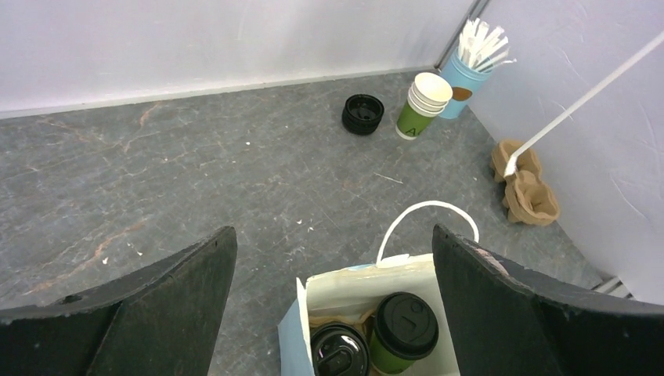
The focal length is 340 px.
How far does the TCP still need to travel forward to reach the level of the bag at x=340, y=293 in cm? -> 7.9 cm in the pointing direction.
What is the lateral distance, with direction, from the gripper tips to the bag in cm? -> 0.6 cm to the right.
